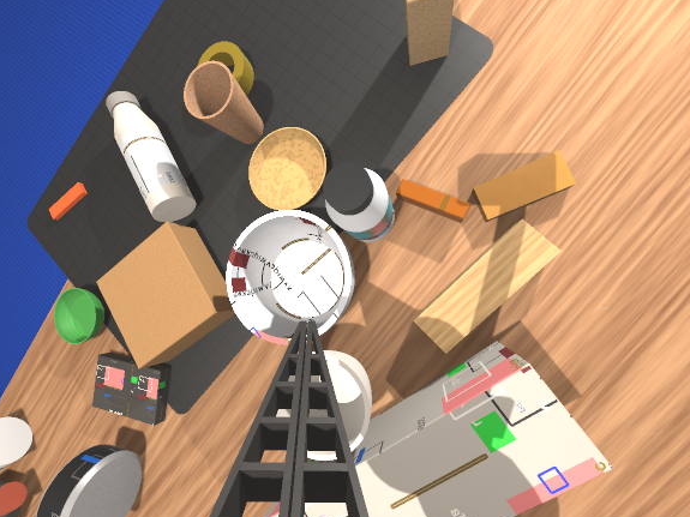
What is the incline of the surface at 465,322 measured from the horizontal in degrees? 0 degrees
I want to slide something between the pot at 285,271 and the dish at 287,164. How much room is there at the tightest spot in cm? 1.5 cm
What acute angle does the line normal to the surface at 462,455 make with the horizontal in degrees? 90 degrees
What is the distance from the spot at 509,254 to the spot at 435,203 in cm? 6.6 cm
